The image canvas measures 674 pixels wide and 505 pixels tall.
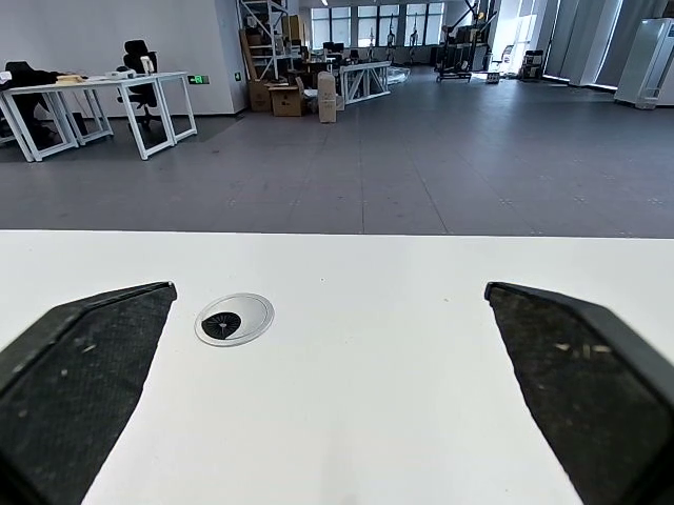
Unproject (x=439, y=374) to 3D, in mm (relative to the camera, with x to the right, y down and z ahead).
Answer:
(79, 74, 236)

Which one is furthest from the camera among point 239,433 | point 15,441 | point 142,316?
point 239,433

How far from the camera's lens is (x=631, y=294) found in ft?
0.996

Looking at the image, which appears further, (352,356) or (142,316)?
(352,356)

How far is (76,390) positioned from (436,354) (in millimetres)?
233

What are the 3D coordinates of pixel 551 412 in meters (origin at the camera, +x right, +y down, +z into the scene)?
(0.049, 0.031, 0.072)

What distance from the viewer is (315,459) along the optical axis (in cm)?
19.6

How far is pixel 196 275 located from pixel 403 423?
256 millimetres

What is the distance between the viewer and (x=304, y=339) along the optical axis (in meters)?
0.267

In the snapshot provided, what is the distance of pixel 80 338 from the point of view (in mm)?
64

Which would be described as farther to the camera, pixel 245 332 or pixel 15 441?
pixel 245 332

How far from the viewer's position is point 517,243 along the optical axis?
37.4cm

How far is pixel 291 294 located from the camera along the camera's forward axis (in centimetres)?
31.2

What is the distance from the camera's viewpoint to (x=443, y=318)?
11.05 inches

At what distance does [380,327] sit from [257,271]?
0.149 meters

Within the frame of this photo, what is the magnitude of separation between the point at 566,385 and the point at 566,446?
0.041ft

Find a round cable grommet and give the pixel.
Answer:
(233, 319)

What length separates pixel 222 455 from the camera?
0.199 meters
